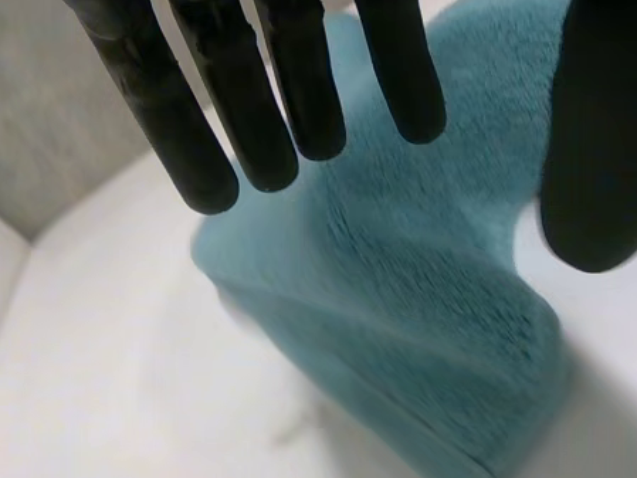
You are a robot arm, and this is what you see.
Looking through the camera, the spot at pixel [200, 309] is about 0.36 m away.
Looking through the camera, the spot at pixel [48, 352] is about 0.45 m away.
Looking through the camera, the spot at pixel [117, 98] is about 0.70 m away.
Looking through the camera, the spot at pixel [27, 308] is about 0.56 m away.
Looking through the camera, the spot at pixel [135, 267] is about 0.48 m away.
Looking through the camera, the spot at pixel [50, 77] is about 0.67 m away.
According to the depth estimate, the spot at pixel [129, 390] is 0.34 m from the camera.
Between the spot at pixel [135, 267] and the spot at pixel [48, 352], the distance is 0.09 m.
